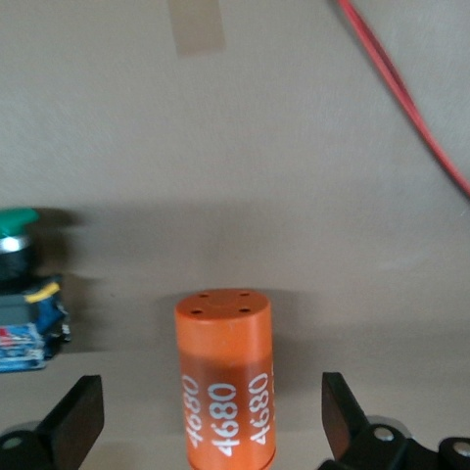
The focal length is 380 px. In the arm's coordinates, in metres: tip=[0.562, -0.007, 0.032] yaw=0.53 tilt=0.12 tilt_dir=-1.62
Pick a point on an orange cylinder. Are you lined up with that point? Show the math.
Orange cylinder: pixel (226, 378)
Going straight down, the gripper lands at: (214, 382)
Gap right in the image ≈ 0.006 m
Gap up in the image ≈ 0.005 m
Image right, in the arm's axes = (cos(yaw), sin(yaw)) = (cos(0.53), sin(0.53)) = (0.863, 0.506)
Image up, in the arm's axes = (-sin(yaw), cos(yaw)) = (-0.506, 0.863)
Move = gap right × image right + gap up × image up = 0.006 × (0.863, 0.506) + 0.005 × (-0.506, 0.863) = (0.003, 0.007) m
Target = tip + move = (0.562, -0.007) + (0.003, 0.007) = (0.565, 0.000) m
Length of the move = √(0.003² + 0.007²) = 0.008 m
Lined up (within 0.02 m)? 0.008 < 0.02, so yes
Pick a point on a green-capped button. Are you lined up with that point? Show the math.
Green-capped button: pixel (3, 294)
Going straight down, the gripper lands at: (214, 382)
Gap right in the image ≈ -0.101 m
Gap up in the image ≈ 0.035 m
Image right, in the arm's axes = (cos(yaw), sin(yaw)) = (cos(0.53), sin(0.53)) = (0.863, 0.506)
Image up, in the arm's axes = (-sin(yaw), cos(yaw)) = (-0.506, 0.863)
Move = gap right × image right + gap up × image up = -0.101 × (0.863, 0.506) + 0.035 × (-0.506, 0.863) = (-0.105, -0.021) m
Target = tip + move = (0.562, -0.007) + (-0.105, -0.021) = (0.457, -0.028) m
Length of the move = √((-0.105)² + (-0.021)²) = 0.107 m
Lined up (within 0.02 m)? 0.107 ≥ 0.02, so no
